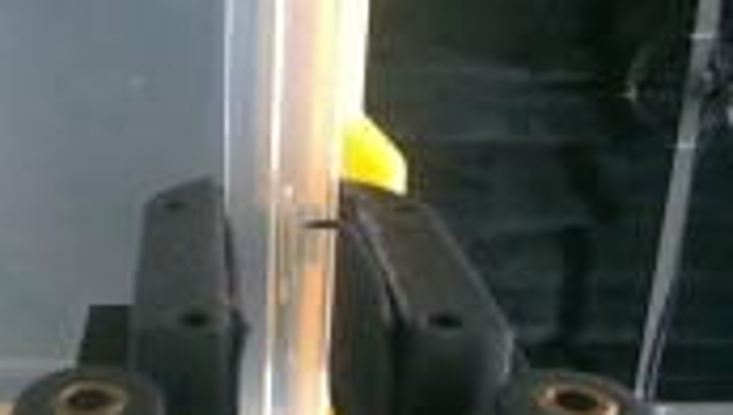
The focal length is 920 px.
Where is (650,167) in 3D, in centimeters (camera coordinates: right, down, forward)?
(57.7, -8.2, 205.3)

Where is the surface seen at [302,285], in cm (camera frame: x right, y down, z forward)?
(-0.8, 0.9, 10.9)

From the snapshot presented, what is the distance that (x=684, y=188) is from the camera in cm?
208.4

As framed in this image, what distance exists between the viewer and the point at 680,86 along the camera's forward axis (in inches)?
79.43

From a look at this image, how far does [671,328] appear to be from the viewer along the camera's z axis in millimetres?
2188

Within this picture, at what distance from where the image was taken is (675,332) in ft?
7.194

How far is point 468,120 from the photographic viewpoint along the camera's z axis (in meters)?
1.947

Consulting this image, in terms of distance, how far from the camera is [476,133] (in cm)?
195.7

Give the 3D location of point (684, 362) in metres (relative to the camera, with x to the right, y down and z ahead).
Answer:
(0.701, 0.352, 2.220)

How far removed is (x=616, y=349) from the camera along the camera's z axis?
215.9 cm

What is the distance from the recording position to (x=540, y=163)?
6.562 ft

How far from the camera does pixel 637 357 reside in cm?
217.3
